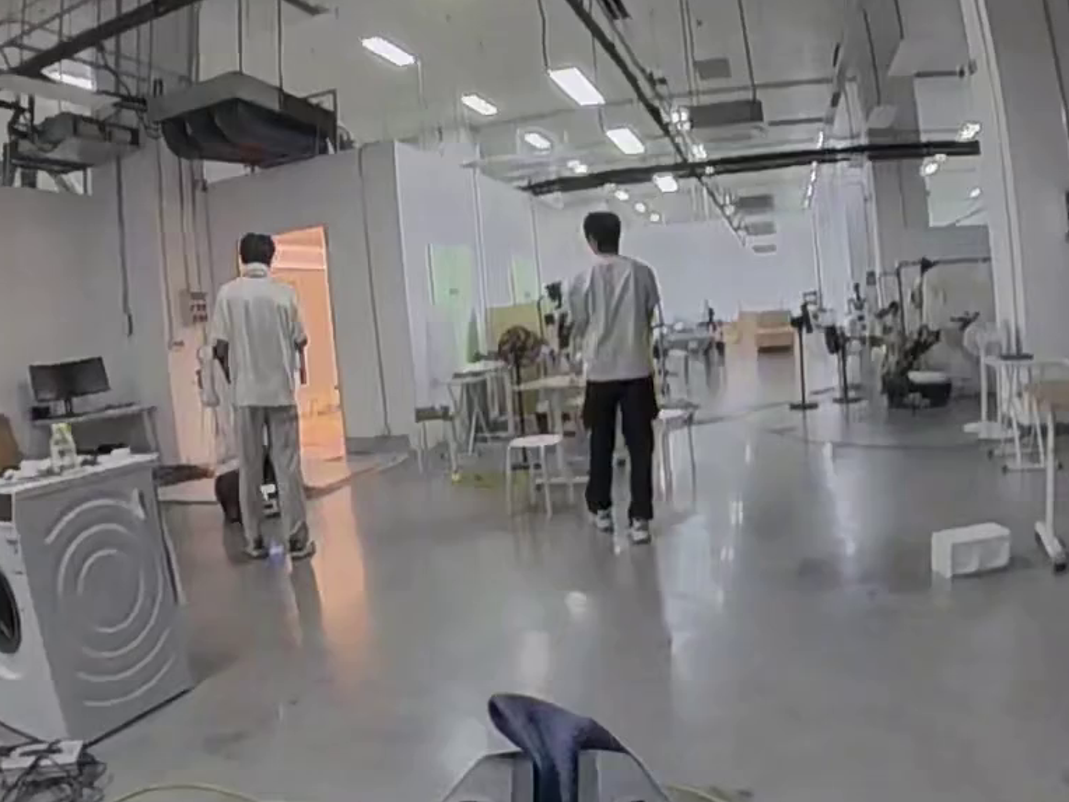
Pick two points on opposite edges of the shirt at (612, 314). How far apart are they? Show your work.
Actual size ≈ 65.0 cm
Endpoints: (612, 255), (612, 381)
Size in pixels = 381 - 255 = 126 px
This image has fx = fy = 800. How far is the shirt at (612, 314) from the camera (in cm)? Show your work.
Distance = focal length · actual size / size in pixels = 800 · 65.0 / 126 = 412.7 cm
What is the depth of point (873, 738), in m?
1.918
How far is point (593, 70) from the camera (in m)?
7.525
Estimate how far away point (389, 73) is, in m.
7.574
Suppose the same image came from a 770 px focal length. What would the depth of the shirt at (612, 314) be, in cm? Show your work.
Distance = focal length · actual size / size in pixels = 770 · 65.0 / 126 = 397.2 cm
